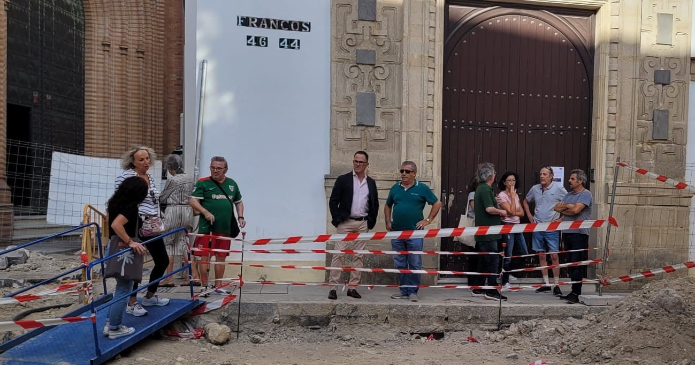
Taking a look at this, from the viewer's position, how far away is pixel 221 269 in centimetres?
655

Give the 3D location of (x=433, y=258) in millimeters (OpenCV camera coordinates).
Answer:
(1139, 1011, 7535)

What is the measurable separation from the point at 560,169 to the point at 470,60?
208cm

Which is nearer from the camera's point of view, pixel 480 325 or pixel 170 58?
pixel 480 325

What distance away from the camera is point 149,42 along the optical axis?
1595 centimetres

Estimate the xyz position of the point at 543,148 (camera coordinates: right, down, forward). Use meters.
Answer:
(2.89, -0.50, 8.33)

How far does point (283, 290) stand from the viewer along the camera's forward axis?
6.93 metres

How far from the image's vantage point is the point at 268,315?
6102 mm

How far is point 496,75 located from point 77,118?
1336cm

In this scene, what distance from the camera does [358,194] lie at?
6762mm

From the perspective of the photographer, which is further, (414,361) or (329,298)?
(329,298)

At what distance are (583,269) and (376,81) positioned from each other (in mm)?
3975

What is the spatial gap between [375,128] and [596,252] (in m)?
3.58

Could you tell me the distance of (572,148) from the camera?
330 inches

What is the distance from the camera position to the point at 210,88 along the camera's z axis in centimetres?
713

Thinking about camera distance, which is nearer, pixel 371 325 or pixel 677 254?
pixel 371 325

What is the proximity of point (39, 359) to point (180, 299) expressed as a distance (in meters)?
1.61

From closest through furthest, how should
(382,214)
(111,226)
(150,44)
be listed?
1. (111,226)
2. (382,214)
3. (150,44)

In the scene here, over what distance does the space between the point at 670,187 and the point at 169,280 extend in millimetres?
6983

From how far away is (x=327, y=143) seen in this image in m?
7.46

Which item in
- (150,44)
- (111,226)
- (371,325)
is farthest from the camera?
(150,44)

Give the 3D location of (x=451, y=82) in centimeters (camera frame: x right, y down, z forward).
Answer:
(148, -143, 809)

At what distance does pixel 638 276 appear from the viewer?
21.5 feet
